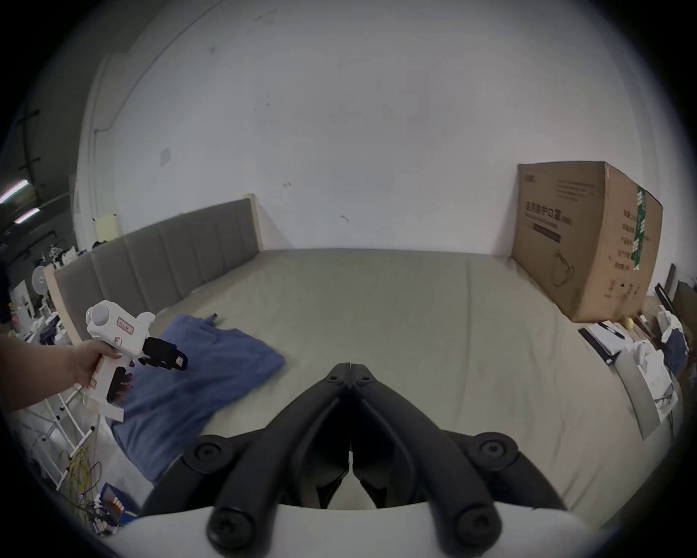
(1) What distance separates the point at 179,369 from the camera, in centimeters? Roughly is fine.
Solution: 30 cm
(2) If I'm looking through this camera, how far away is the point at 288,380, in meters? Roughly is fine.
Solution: 0.36 m
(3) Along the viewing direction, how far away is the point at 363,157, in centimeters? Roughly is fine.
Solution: 91 cm
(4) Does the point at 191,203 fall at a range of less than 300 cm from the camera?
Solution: yes
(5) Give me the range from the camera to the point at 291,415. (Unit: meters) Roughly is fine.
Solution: 0.06 m
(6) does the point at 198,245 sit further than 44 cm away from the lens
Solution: yes
